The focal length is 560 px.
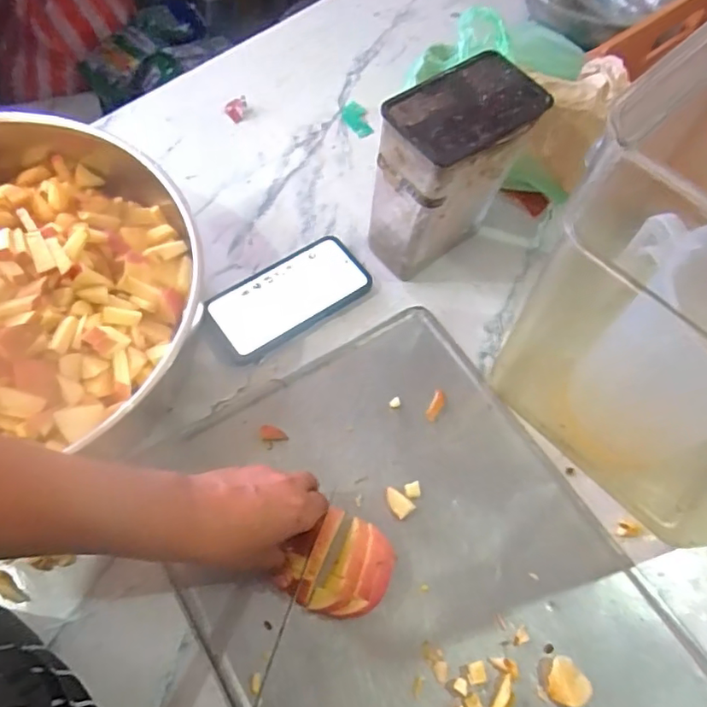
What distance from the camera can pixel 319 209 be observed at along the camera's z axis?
2.131ft

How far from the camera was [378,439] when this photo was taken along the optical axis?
52.3 centimetres

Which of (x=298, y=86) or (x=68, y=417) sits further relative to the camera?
(x=298, y=86)

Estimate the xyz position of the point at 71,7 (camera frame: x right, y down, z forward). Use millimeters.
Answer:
(-708, -868, 1408)

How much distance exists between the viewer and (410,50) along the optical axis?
0.786m

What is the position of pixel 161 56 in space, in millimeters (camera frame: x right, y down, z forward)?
(-532, -823, 1558)

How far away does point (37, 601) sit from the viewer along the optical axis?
0.442m

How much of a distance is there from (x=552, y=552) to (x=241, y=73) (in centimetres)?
67.7

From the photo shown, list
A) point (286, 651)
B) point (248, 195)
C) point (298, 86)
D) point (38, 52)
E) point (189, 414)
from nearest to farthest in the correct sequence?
point (286, 651) → point (189, 414) → point (248, 195) → point (298, 86) → point (38, 52)

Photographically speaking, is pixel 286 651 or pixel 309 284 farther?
pixel 309 284

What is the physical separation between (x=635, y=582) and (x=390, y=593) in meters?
0.211

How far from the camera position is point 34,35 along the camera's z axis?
4.414 feet

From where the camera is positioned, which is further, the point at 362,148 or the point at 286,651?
the point at 362,148

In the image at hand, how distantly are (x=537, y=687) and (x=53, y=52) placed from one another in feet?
5.649

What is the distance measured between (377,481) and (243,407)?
0.464 ft

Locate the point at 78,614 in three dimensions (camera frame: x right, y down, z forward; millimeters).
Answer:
(-215, 204, 439)

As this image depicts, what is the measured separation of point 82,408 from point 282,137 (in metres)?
0.415

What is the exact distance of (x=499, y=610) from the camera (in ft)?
1.503

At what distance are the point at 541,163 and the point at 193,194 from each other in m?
0.390

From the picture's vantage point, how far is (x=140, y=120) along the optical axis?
27.30 inches

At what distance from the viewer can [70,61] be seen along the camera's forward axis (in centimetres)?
153.0

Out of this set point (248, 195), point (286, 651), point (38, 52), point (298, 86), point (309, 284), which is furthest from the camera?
point (38, 52)

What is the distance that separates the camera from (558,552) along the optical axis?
1.589 ft
